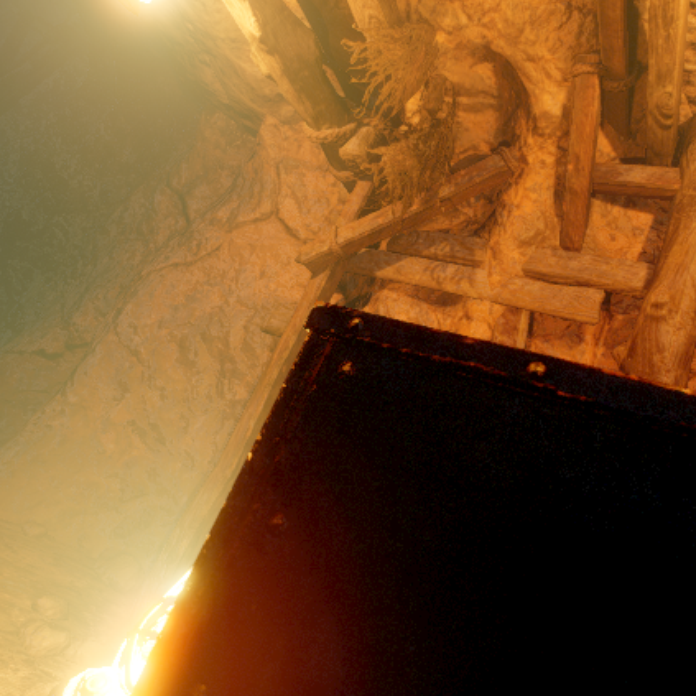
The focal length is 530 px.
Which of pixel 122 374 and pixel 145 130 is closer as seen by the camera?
pixel 122 374

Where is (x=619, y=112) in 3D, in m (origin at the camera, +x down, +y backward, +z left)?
(-1.65, -3.33, -1.90)

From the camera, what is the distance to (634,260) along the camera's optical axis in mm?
3565

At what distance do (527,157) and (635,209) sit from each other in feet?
3.01

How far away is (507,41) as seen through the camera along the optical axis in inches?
135

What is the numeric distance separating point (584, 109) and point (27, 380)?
5.87 meters

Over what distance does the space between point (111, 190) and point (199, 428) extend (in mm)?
4279

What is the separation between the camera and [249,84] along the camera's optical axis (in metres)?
5.16

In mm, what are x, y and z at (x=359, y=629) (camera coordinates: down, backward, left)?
(340, -690, -20)

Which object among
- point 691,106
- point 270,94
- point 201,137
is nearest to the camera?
point 691,106

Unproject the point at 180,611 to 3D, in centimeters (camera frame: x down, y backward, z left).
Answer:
(36, -81, 23)

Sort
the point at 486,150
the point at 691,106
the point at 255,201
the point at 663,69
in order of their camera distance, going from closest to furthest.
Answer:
the point at 663,69 → the point at 691,106 → the point at 486,150 → the point at 255,201

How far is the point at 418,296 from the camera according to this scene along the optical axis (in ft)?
14.1

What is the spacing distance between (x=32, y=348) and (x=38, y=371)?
309 mm

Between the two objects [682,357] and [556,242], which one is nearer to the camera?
[682,357]

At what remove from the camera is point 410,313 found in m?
4.26

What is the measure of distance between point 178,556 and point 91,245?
4787mm

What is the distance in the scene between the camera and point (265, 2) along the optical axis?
10.9 feet

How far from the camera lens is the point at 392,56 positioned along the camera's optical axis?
3.40 m

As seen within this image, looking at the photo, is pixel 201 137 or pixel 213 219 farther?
pixel 201 137

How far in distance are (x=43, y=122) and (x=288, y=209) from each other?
251 inches

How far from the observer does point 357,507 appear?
75 cm

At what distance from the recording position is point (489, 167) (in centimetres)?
381
